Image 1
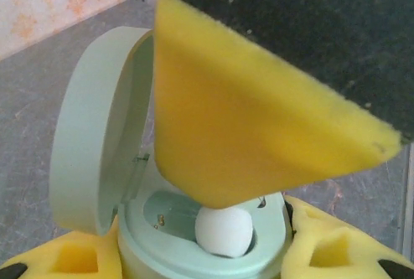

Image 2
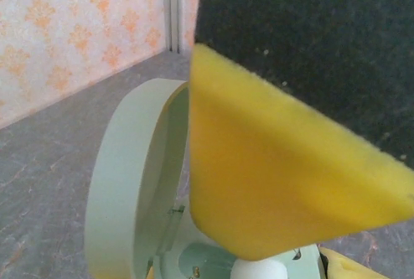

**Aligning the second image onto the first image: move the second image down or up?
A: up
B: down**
A

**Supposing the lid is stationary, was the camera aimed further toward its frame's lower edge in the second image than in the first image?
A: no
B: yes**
A

